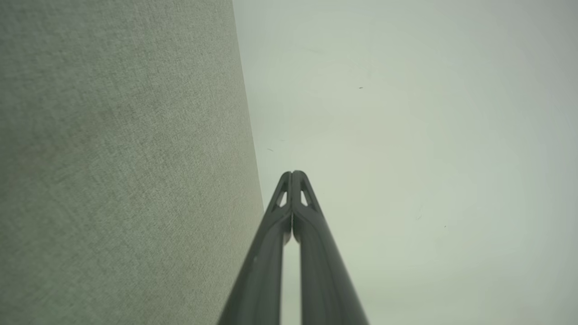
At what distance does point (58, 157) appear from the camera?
119 mm

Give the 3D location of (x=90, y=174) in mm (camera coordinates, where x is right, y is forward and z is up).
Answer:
(-131, 139, -1)

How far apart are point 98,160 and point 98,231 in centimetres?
4.8

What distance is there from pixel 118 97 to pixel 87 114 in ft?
0.093

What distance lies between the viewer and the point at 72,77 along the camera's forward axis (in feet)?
0.411

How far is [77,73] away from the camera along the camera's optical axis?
12.8 cm

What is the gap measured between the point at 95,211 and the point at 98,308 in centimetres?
6.8

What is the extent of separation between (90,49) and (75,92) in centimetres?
3.2

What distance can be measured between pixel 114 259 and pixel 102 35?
159 millimetres

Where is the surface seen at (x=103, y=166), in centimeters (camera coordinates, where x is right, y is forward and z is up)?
(-12.9, 14.7, 0.4)

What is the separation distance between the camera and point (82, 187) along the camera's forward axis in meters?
0.134

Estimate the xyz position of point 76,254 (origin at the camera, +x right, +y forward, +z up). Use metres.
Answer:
(-0.133, 0.129, -0.051)

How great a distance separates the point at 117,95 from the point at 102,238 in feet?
0.340

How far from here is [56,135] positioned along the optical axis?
0.118 meters

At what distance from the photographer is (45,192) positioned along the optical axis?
0.114 m

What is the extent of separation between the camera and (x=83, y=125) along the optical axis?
13.3cm

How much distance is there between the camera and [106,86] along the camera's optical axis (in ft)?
0.485

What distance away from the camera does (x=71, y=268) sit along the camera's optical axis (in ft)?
0.415
